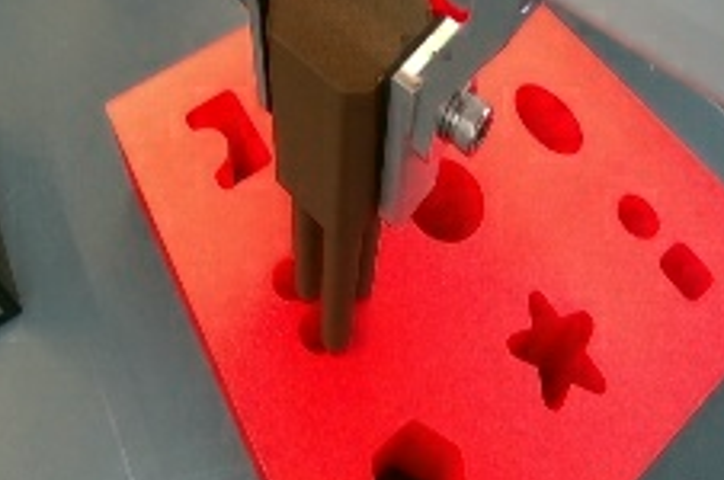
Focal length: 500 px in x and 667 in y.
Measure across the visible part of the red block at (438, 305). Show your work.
Actual size ≈ 23.1 cm
Edge pixels: (230, 398), (716, 182)
Size in pixels = √((716 − 230)² + (398 − 182)²) = 532 px
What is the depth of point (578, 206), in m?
0.223
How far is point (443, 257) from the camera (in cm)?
21.1
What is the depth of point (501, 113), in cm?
24.5
